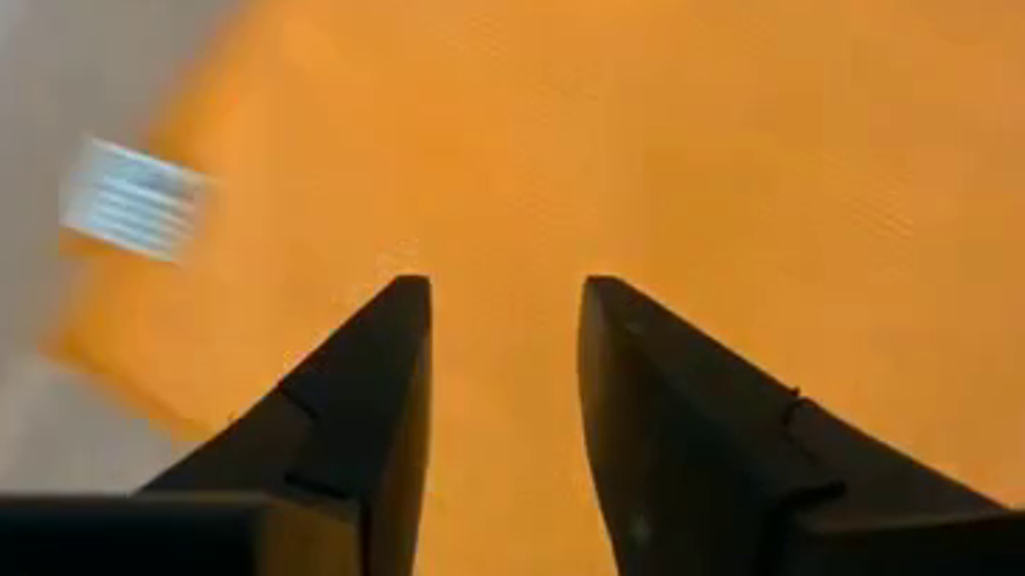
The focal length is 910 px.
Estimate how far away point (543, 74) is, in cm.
20.2
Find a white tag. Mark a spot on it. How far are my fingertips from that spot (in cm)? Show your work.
Where the fingertips would meet: at (511, 328), depth ≈ 11.0 cm
White tag: at (130, 198), depth ≈ 20.9 cm
Forward = object depth - fingertip depth = 20.9 - 11.0 = 9.9 cm
Right of the fingertips ≈ -7.8 cm
Down from the fingertips ≈ -1.2 cm
Total distance = √(forward² + right² + down²) = √(9.9² + (-7.8)² + (-1.2)²) = 12.7 cm
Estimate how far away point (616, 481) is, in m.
0.089
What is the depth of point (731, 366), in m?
0.079
